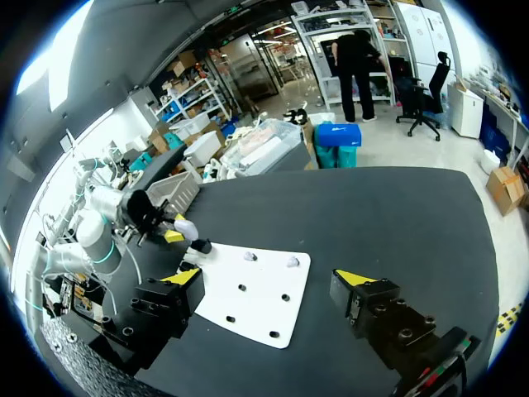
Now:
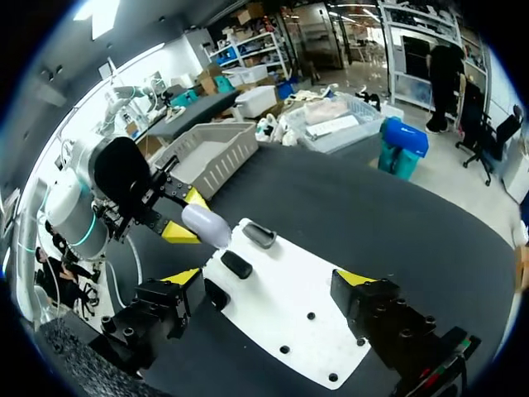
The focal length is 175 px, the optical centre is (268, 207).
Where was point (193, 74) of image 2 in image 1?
[144, 135]
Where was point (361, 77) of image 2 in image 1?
[298, 95]
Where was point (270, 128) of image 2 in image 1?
[215, 171]
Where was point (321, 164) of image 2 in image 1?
[243, 185]
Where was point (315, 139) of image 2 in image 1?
[247, 167]
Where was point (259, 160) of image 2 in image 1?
[201, 198]
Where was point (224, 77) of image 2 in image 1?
[172, 133]
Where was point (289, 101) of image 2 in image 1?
[228, 141]
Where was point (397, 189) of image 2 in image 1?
[301, 180]
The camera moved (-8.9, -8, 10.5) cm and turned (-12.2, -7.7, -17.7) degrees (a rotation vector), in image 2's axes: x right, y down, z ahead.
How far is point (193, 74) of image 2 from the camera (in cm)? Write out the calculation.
Same point in image 1: (144, 135)
Lens distortion: too large to triangulate
Depth by eye ≈ 340.8 cm
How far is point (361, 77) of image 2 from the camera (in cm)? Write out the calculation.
Same point in image 1: (298, 95)
Lens distortion: too large to triangulate
Depth by eye ≈ 283.9 cm
